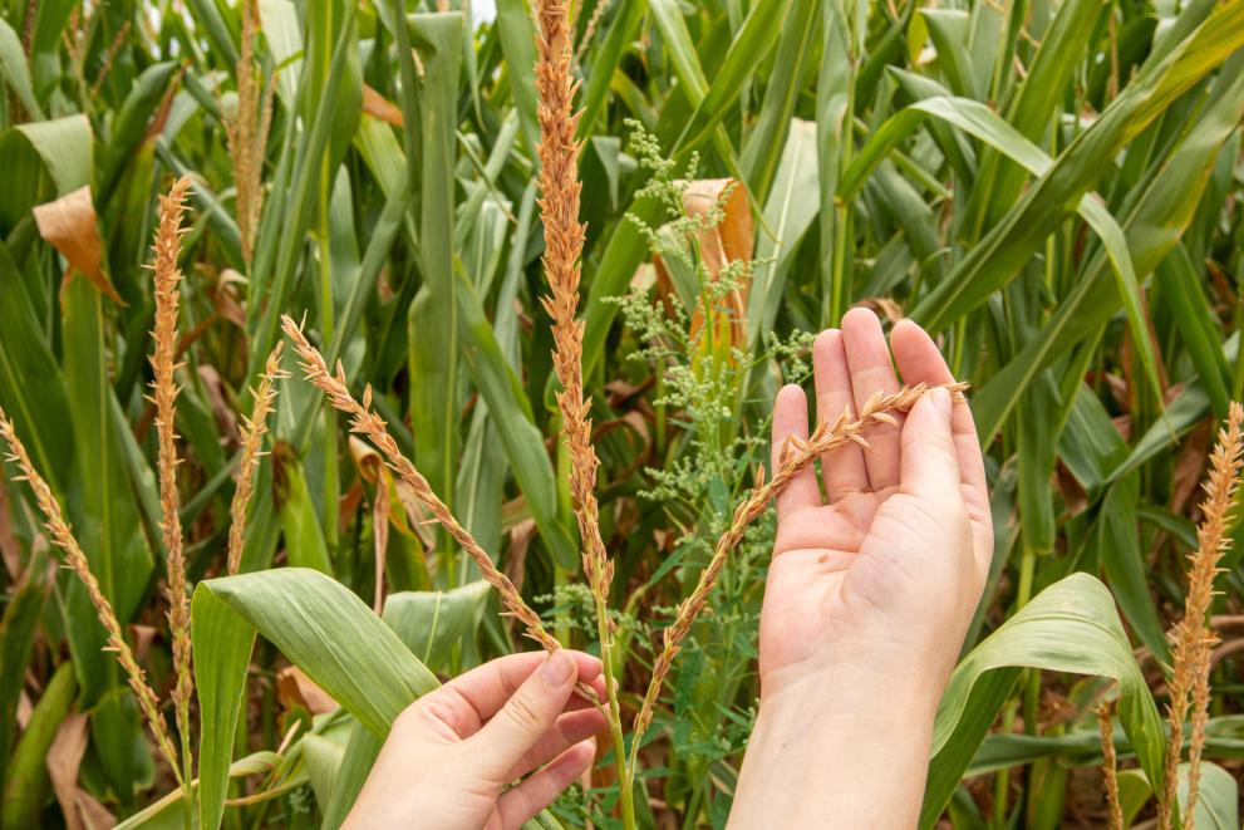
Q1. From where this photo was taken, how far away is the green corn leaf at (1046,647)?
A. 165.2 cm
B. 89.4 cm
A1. B.

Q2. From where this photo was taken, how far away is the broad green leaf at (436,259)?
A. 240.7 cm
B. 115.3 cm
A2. B.

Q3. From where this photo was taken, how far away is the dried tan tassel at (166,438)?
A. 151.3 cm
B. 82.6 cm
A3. B.

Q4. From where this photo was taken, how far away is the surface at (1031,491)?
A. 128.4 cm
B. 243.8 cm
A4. A.

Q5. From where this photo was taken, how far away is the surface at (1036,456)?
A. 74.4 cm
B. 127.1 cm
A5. B.

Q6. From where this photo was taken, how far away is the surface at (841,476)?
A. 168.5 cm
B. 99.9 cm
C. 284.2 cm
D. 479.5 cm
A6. B.

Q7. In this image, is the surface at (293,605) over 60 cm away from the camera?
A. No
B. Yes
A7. B.

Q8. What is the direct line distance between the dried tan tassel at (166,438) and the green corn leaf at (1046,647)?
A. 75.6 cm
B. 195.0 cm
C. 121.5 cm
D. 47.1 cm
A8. D.

